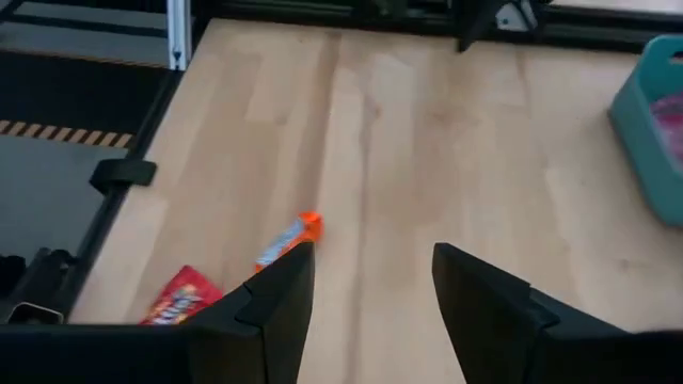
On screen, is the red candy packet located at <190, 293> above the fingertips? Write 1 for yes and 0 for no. 0
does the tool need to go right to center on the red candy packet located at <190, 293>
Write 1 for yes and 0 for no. 0
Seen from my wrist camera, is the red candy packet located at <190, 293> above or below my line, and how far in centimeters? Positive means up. -11.5
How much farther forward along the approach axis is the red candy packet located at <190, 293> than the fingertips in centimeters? 13.2
